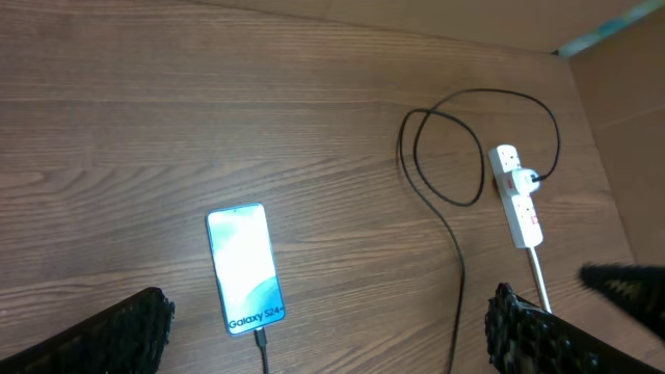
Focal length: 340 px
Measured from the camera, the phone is 0.44 metres away.
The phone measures 0.07 metres across.
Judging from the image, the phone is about 0.16 metres long.
